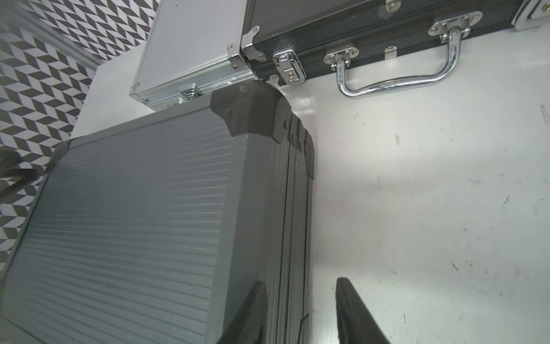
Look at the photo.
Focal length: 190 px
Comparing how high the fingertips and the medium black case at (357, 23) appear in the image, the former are lower.
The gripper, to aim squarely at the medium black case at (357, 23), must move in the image up.
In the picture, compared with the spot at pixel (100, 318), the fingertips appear higher.
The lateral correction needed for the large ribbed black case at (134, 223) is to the left.
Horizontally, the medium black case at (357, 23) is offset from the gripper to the right.
